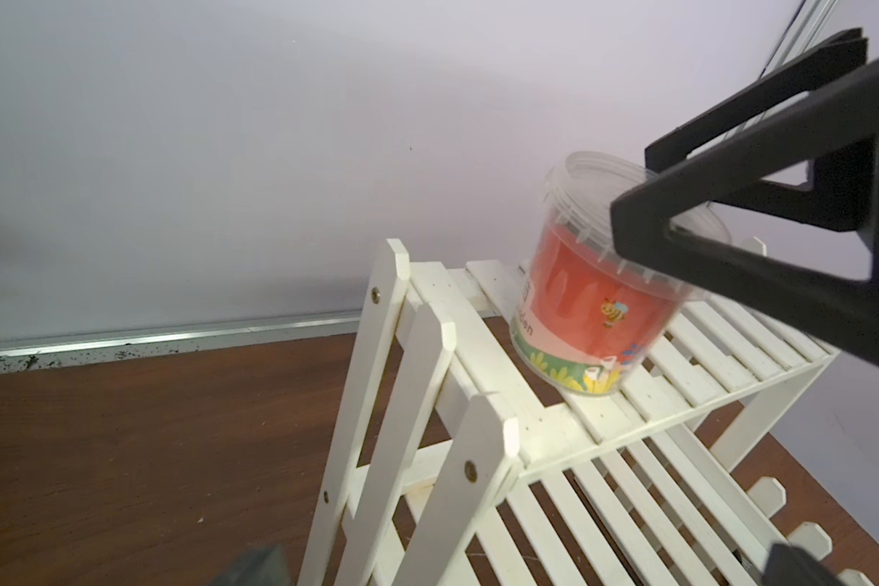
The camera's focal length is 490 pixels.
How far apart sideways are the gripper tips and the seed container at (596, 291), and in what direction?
Measured left/right from the fingertips, the seed container at (596, 291) sits 27 millimetres right.
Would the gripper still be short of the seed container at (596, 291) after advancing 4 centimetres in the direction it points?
yes
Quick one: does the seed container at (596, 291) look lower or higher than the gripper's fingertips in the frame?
In the frame, the seed container at (596, 291) appears higher than the gripper's fingertips.
